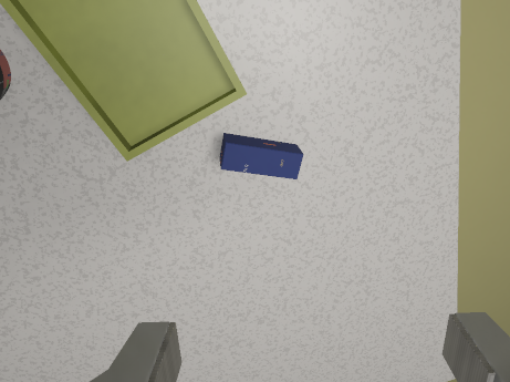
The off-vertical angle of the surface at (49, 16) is 90 deg.
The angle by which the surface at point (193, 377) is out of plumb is 90 deg.
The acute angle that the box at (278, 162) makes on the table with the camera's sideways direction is 11 deg.
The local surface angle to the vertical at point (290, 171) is 90 deg.
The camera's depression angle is 63 deg.
